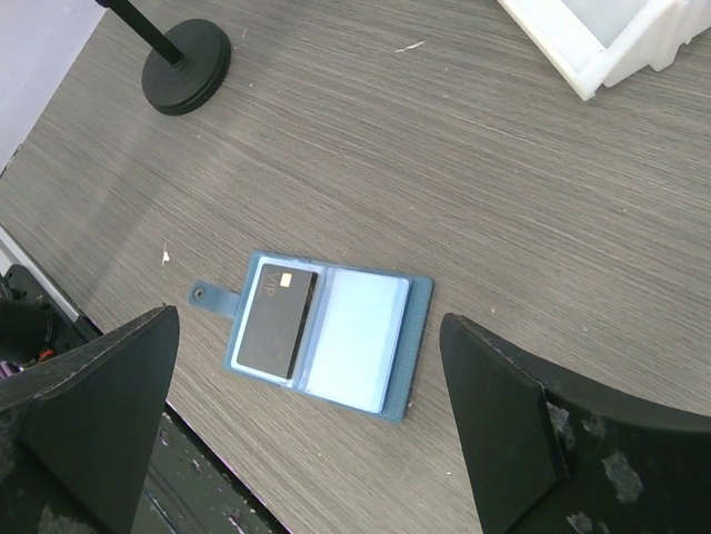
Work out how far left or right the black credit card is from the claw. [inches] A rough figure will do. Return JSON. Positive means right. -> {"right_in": -1}
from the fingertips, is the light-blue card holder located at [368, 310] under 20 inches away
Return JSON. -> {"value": true}
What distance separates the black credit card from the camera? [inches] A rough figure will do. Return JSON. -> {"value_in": 15}
